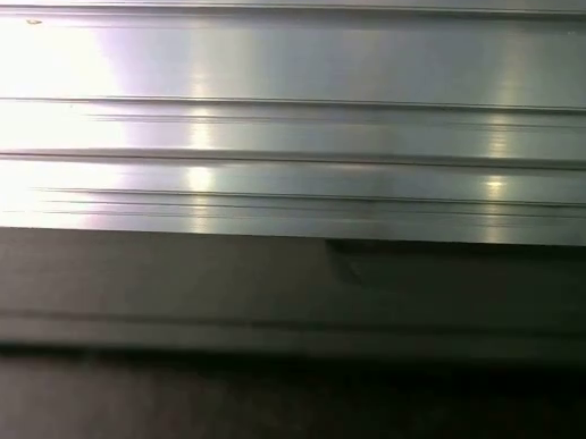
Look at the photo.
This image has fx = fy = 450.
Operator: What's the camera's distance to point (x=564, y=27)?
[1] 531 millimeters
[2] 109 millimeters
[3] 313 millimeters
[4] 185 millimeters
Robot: [4]
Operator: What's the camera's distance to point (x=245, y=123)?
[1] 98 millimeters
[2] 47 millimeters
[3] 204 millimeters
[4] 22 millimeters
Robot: [3]
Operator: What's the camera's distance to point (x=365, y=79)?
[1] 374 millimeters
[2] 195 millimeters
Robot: [2]
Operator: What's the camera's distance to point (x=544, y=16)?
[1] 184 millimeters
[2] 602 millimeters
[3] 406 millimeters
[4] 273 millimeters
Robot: [1]
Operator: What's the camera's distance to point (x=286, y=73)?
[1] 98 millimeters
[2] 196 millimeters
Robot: [2]
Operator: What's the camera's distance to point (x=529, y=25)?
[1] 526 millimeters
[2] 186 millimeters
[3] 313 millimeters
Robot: [2]
